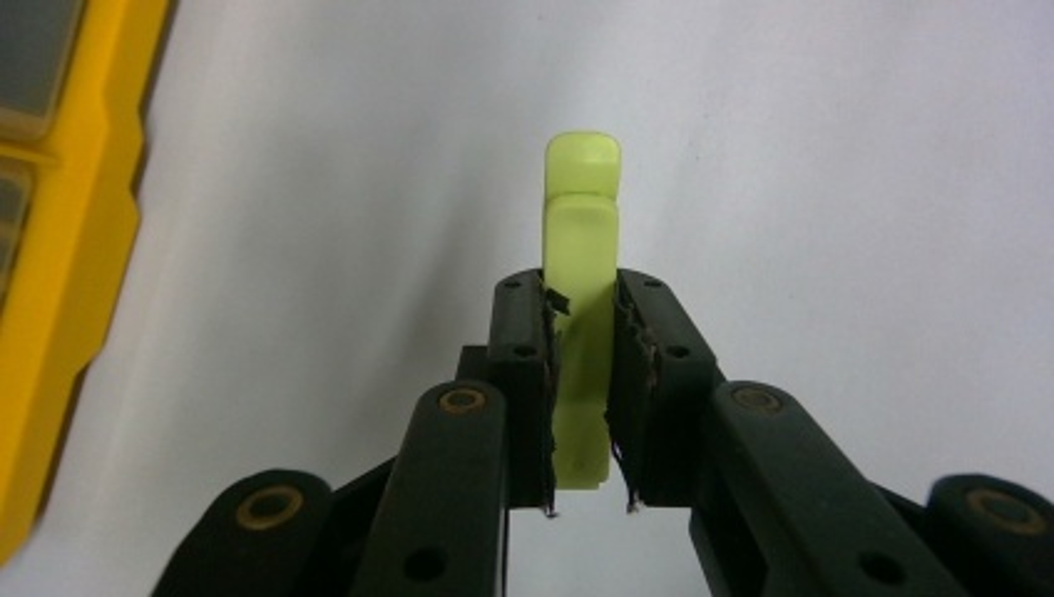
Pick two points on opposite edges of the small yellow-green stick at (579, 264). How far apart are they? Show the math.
Actual span ≈ 6.0 cm
Edges: (572, 489), (584, 133)
Span in pixels = √((584 - 572)² + (489 - 133)²) = 356 px
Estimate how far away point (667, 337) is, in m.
0.078
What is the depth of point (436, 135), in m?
0.178
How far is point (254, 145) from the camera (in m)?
0.181
